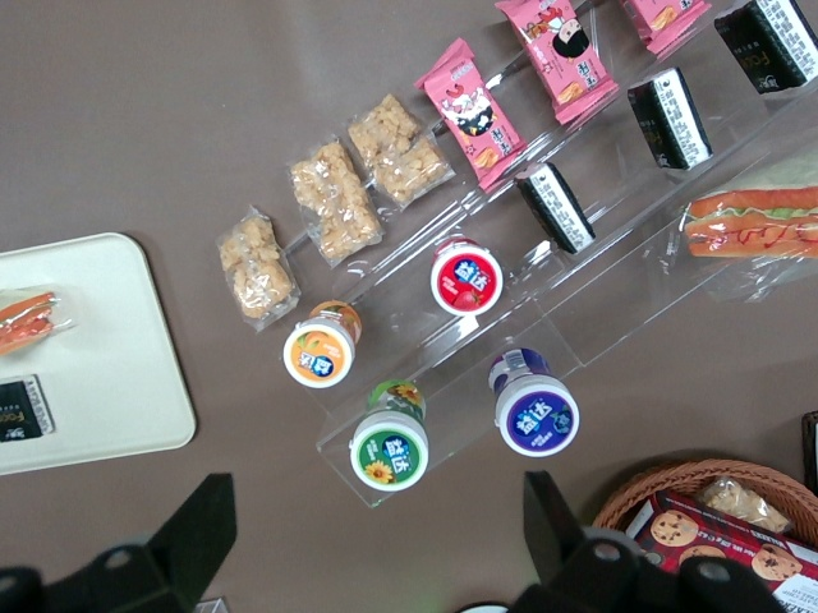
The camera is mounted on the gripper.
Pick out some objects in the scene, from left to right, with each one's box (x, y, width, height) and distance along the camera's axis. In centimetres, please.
white tray: [0, 234, 196, 241], 58.9 cm
black snack box: [0, 375, 54, 68], 57.3 cm
wrapped crispy snack: [217, 207, 83, 124], 49.8 cm
clear acrylic display rack: [279, 0, 536, 507], 54.8 cm
white lidded jar: [282, 300, 80, 88], 39.0 cm
wrapped crispy snack: [290, 140, 93, 127], 48.7 cm
wrapped crispy snack: [348, 95, 106, 114], 47.1 cm
white lidded jar: [350, 379, 79, 113], 34.2 cm
pink snack packet: [415, 38, 112, 154], 43.7 cm
white lidded jar: [431, 238, 73, 79], 37.5 cm
white lidded jar: [488, 349, 92, 108], 33.3 cm
pink snack packet: [495, 0, 124, 124], 43.4 cm
black snack box: [515, 162, 81, 92], 38.4 cm
brown wicker basket: [594, 460, 224, 87], 54.3 cm
red cookie box: [626, 492, 192, 121], 51.5 cm
black snack box: [629, 68, 83, 102], 36.8 cm
wrapped crispy snack: [699, 476, 92, 58], 55.2 cm
black snack box: [714, 0, 104, 93], 36.0 cm

